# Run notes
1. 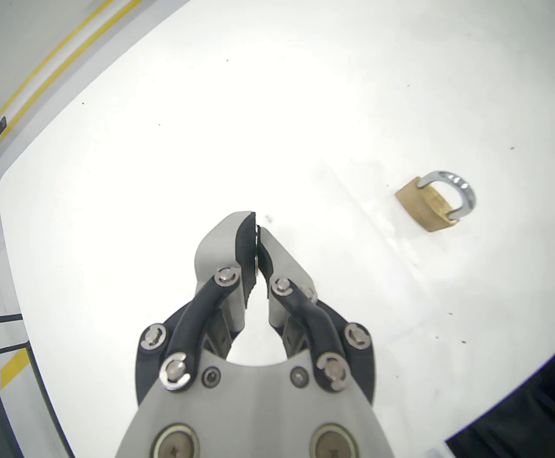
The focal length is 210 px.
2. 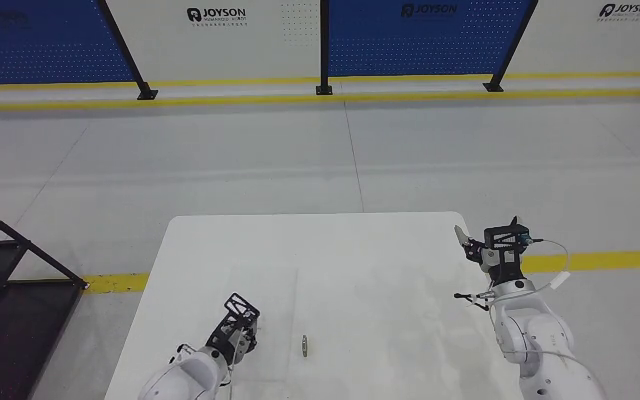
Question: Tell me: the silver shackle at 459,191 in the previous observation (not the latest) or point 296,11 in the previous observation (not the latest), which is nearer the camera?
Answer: The silver shackle at 459,191 in the previous observation (not the latest)

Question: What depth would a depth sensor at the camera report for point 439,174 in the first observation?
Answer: 13 cm

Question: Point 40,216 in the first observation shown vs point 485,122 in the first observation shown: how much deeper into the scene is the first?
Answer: 9 cm

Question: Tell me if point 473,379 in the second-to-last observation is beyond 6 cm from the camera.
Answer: Yes

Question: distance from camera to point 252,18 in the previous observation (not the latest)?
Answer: 25 cm

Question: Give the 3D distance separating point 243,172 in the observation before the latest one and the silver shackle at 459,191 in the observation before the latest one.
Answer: 17 cm

